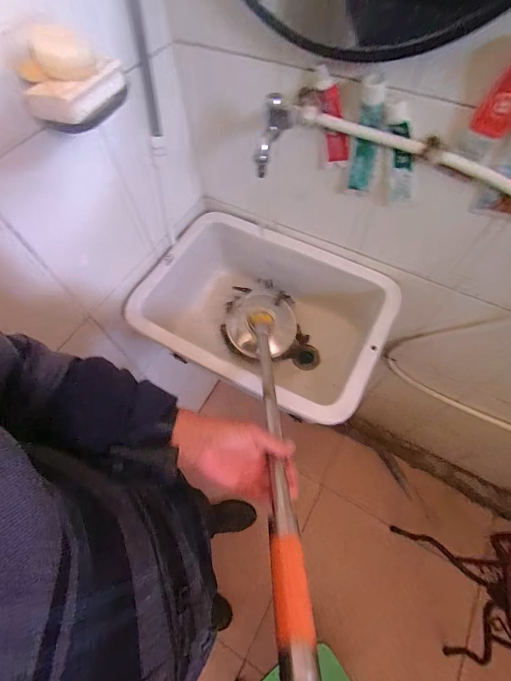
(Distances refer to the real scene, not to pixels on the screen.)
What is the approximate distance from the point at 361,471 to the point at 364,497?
0.306 feet

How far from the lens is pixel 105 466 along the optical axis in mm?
314

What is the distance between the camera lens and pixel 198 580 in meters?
0.413

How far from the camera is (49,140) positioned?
0.420 metres

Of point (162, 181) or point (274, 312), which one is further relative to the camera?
point (274, 312)

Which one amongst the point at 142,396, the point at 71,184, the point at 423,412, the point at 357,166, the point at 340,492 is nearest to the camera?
the point at 142,396

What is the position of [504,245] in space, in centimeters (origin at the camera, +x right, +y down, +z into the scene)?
(40.3, -15.4, 52.6)

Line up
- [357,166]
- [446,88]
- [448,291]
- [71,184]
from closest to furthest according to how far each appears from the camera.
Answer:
[446,88]
[71,184]
[357,166]
[448,291]

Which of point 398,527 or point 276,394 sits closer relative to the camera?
point 276,394

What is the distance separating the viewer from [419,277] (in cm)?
66.5

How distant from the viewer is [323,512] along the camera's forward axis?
126.7 centimetres

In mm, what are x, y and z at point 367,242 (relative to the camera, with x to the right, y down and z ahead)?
(230, -203, 671)

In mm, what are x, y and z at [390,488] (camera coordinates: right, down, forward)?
(514, 562, 1237)

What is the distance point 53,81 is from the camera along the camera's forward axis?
0.373 m

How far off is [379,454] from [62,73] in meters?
1.394

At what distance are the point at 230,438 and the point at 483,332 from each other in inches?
24.11

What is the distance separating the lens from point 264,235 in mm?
771

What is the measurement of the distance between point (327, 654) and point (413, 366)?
0.791 meters

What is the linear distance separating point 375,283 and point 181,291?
49.4 centimetres

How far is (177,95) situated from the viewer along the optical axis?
623 millimetres

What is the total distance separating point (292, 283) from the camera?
2.770 feet

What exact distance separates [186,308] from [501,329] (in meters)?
0.740

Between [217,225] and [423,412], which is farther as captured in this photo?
[423,412]
